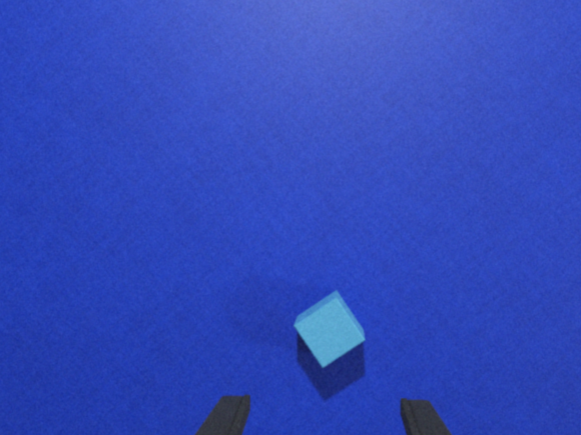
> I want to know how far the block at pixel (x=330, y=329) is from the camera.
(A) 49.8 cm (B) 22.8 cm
B
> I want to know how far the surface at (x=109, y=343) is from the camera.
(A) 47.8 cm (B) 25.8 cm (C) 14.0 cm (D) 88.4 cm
B
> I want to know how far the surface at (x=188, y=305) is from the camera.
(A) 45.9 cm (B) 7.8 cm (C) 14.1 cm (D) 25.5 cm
D
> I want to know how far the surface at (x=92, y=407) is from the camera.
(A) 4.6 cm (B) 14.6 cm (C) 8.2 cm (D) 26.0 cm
D
